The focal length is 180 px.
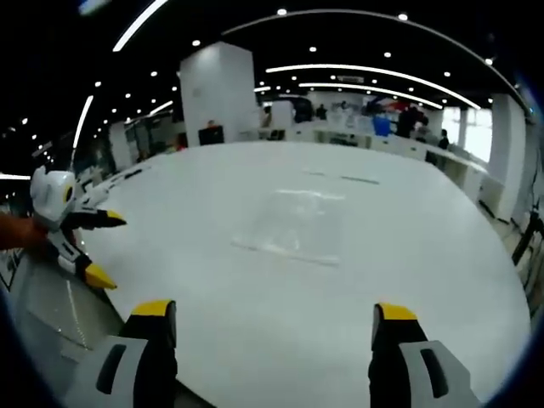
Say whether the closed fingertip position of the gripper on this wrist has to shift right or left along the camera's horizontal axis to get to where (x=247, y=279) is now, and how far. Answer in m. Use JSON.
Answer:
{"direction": "left", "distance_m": 0.043}

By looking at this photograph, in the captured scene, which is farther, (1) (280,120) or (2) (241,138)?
(2) (241,138)

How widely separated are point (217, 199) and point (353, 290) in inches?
14.01

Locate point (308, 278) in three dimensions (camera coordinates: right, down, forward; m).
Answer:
(0.045, 0.080, 0.213)

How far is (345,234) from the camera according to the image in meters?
0.283

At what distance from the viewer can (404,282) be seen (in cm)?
18.2

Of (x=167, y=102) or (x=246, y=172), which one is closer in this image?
(x=246, y=172)

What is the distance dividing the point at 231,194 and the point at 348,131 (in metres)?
2.273

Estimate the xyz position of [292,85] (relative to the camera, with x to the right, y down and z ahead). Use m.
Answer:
(0.535, -3.490, 3.884)

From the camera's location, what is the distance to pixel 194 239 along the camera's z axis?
0.293 meters

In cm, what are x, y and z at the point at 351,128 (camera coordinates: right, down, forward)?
(106.8, -117.7, 207.1)

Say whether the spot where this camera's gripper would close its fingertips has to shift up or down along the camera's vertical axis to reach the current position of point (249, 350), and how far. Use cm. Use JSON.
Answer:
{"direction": "down", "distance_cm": 7.6}

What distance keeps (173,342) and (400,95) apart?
225.60 inches

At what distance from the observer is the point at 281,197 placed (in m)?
0.412

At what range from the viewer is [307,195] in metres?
0.411

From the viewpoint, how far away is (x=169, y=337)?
62 millimetres

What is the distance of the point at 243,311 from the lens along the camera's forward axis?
0.581 ft

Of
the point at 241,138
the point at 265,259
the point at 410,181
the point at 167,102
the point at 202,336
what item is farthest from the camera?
the point at 167,102

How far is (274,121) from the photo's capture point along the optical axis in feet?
7.349

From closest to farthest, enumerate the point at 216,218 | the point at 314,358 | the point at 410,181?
1. the point at 314,358
2. the point at 216,218
3. the point at 410,181

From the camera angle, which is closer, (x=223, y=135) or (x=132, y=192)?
(x=132, y=192)

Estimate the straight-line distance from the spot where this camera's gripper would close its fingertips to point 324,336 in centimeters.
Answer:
7.9

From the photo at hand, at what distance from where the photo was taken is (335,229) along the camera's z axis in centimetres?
29.8

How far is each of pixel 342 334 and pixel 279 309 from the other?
2.92 inches

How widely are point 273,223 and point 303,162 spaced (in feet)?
1.369

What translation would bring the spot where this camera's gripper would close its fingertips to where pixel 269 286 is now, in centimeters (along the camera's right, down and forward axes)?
(-1.6, 3.2, 7.8)

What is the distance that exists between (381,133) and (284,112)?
4.402ft
